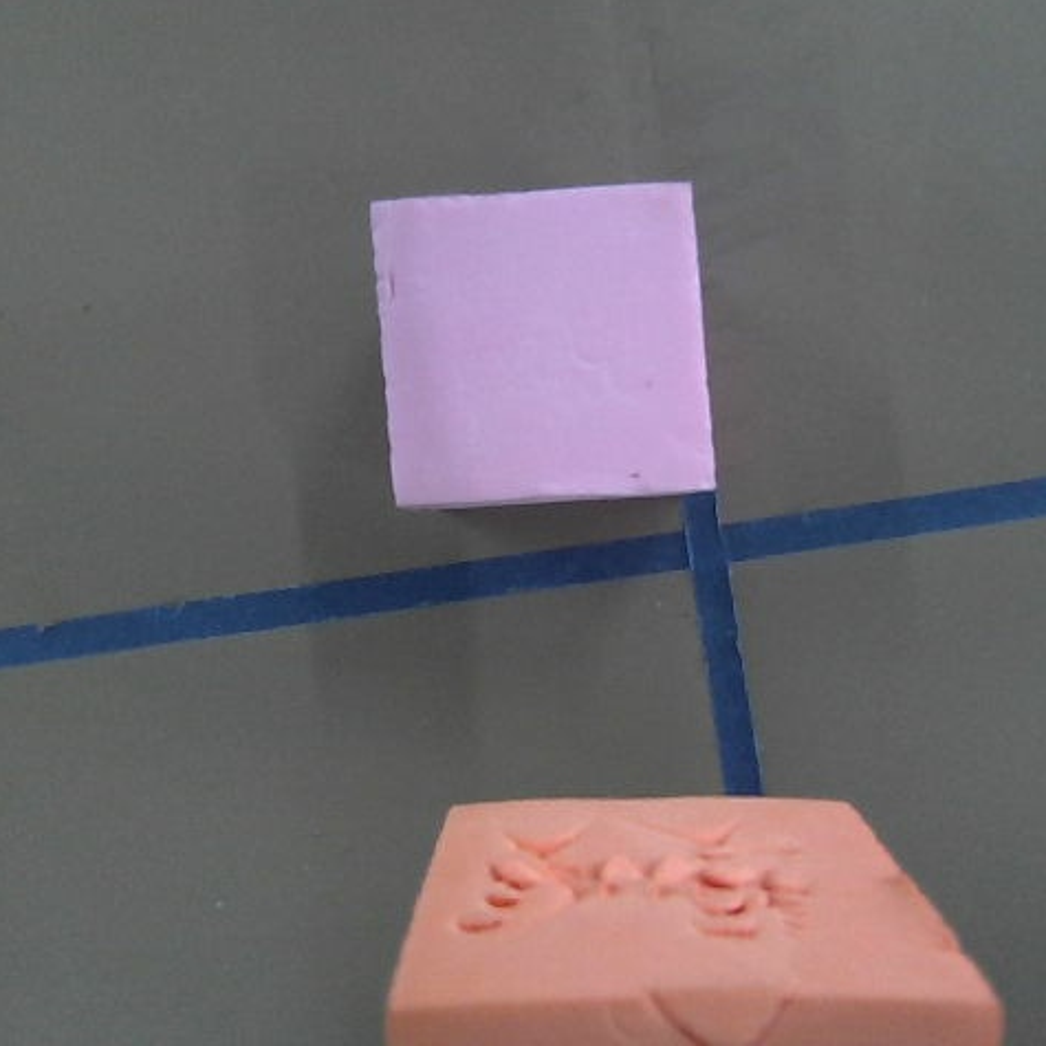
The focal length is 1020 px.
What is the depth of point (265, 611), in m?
0.26
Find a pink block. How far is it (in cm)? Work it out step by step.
Location: (538, 309)
Endpoints: (384, 358), (700, 334)
Size in pixels = sqrt((700 - 384)^2 + (358 - 334)^2) = 317 px
Physical size: about 6.2 cm
Distance from the camera = focal length * physical size / size in pixels = 1020 * 6.2 / 317 = 19.9 cm
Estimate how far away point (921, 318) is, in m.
0.26
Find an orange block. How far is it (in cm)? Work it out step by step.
Location: (694, 919)
Endpoints: (412, 921), (943, 921)
Size in pixels = 943 - 412 = 531 px
Physical size: about 6.0 cm
Distance from the camera = focal length * physical size / size in pixels = 1020 * 6.0 / 531 = 11.5 cm
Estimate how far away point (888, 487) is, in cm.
26.0
